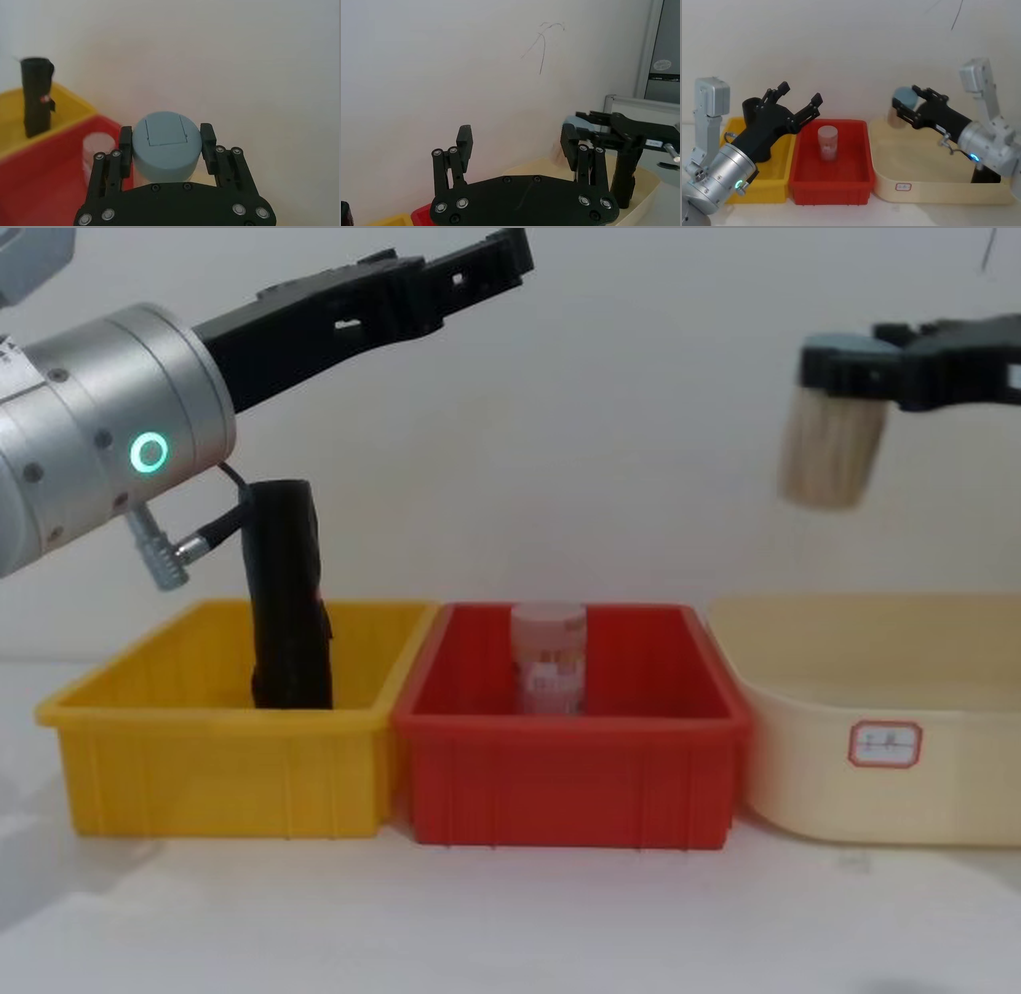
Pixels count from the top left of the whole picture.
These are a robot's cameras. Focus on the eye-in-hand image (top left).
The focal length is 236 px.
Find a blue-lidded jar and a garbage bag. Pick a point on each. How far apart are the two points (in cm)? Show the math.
Blue-lidded jar: pixel (163, 147), depth ≈ 15.7 cm
Garbage bag: pixel (36, 96), depth ≈ 41.3 cm
Difference across the image ≈ 22.0 cm
Depth difference = 41.3 − 15.7 = 25.6 cm
Straight-line distance = √(difference across the image² + depth difference²) = √(22.0² + 25.6²) = 33.8 cm
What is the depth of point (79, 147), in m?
0.432
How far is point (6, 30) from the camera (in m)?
0.732
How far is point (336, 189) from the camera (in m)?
0.315
